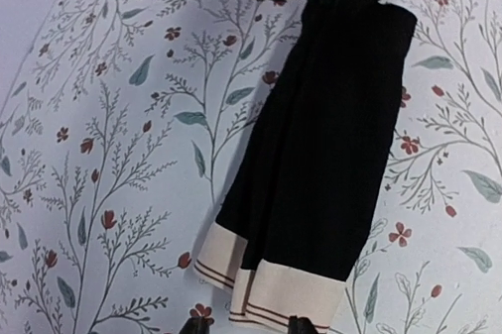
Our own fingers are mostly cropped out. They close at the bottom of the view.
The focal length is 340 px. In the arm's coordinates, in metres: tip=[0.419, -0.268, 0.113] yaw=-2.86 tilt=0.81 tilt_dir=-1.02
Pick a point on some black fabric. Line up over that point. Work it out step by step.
Black fabric: pixel (301, 199)
Going straight down, the gripper lands at: (293, 304)
Offset right in the image ≈ 0.007 m
Offset up in the image ≈ 0.058 m
Image right, in the arm's axes = (cos(yaw), sin(yaw)) = (cos(-2.86), sin(-2.86)) = (-0.961, -0.278)
Image up, in the arm's axes = (-sin(yaw), cos(yaw)) = (0.278, -0.961)
Move = offset right * image right + offset up * image up = 0.007 * (-0.961, -0.278) + 0.058 * (0.278, -0.961) = (0.009, -0.058) m
Goal = tip + move = (0.419, -0.268) + (0.009, -0.058) = (0.428, -0.326) m
Distance to move = sqrt(0.009^2 + (-0.058)^2) = 0.059 m
Lined up already (within 0.02 m)? 0.059 >= 0.02, so no
